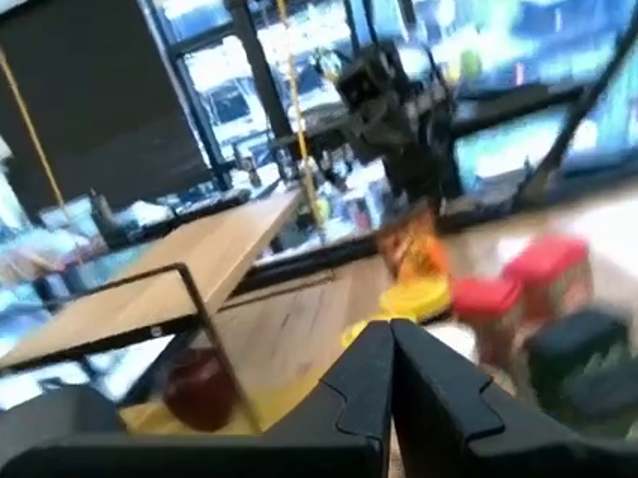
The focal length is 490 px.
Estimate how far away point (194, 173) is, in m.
2.053
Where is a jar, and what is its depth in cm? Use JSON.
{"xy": [486, 298], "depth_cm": 34.9}
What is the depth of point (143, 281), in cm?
45.8
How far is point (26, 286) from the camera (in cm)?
238.8
